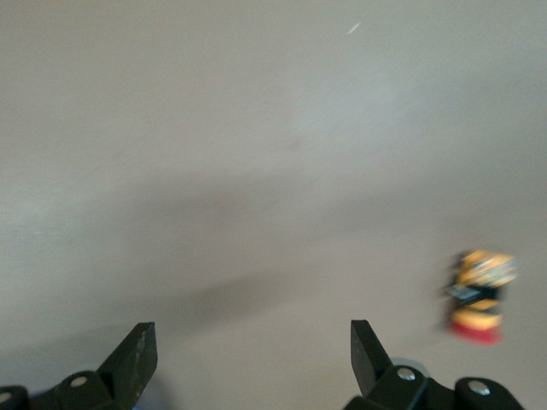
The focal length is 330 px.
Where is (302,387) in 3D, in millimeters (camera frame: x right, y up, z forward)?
(25, -173, 313)

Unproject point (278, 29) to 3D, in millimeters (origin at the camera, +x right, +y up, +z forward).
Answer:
(2, 145, 270)

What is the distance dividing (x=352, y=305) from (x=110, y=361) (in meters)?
0.23

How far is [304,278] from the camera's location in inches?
11.79

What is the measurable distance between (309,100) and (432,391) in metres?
0.23

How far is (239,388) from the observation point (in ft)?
1.02

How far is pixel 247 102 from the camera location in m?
0.28

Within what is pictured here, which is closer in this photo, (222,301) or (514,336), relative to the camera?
(222,301)

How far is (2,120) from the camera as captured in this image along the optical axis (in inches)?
10.51

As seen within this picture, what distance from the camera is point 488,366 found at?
0.32 m

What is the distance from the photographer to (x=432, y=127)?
288mm

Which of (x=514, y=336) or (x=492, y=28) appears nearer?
(x=492, y=28)

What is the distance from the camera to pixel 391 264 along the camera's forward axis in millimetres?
302

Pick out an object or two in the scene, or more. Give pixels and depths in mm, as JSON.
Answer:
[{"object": "orange-and-red button", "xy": [479, 295], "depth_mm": 282}]

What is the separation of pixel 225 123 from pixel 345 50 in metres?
0.12

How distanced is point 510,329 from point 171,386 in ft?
1.08

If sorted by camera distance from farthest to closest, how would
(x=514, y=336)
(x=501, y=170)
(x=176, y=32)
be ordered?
(x=514, y=336) > (x=501, y=170) > (x=176, y=32)

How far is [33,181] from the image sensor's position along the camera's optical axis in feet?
0.90
